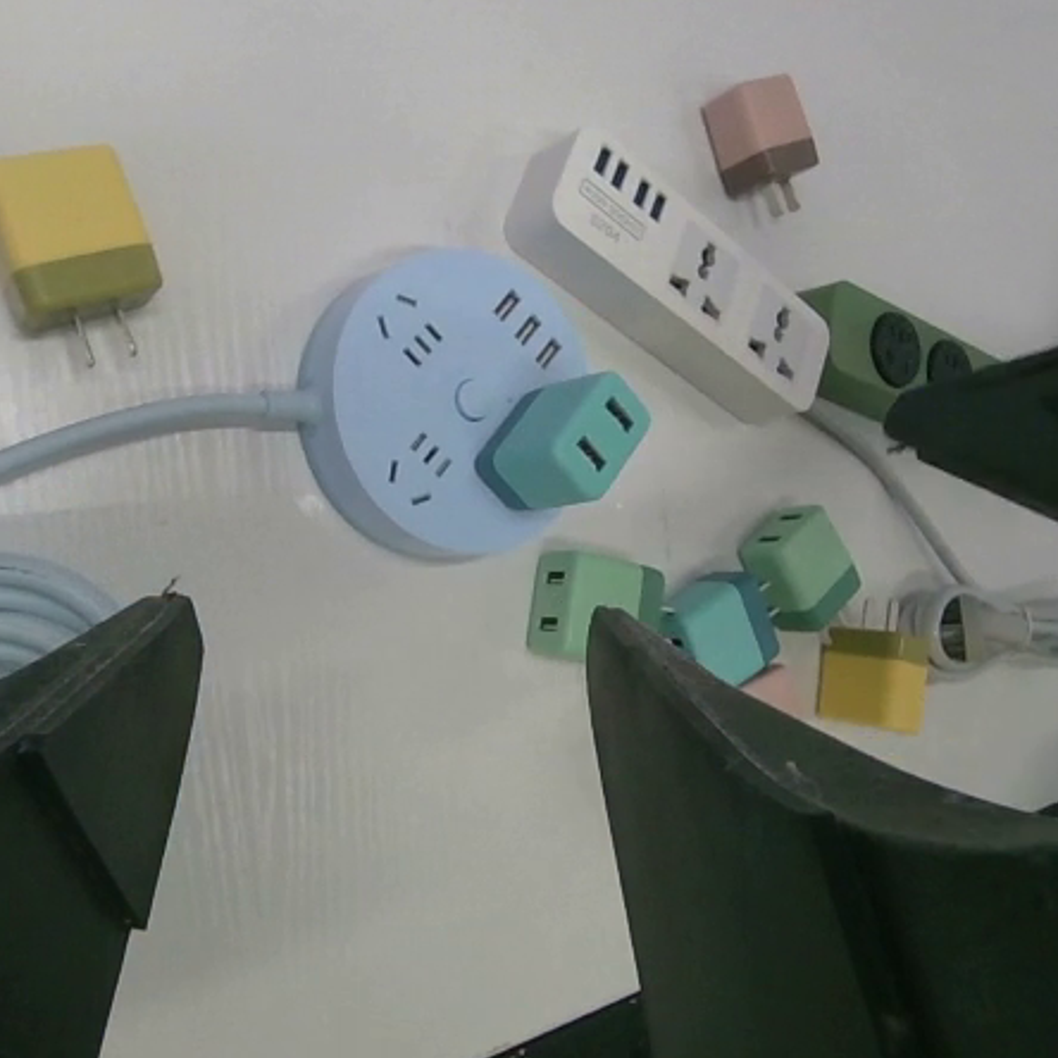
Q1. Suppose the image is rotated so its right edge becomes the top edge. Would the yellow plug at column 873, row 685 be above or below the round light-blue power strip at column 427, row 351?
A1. Above.

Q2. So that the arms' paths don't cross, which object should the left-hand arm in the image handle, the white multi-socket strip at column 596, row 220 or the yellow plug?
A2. The white multi-socket strip.

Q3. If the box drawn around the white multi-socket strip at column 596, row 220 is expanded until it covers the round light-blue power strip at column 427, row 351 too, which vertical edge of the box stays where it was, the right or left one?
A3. Right.

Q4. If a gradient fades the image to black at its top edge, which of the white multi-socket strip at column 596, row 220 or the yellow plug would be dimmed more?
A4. The white multi-socket strip.

